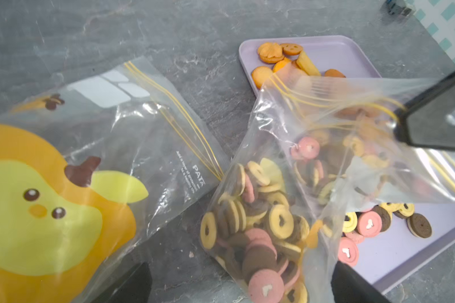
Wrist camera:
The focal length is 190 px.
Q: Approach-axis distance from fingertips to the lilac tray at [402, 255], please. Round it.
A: 0.10 meters.
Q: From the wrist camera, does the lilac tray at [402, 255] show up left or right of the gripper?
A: Right.
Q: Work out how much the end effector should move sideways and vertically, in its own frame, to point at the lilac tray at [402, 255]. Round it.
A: 0.19 meters to the right / 0.10 meters down.
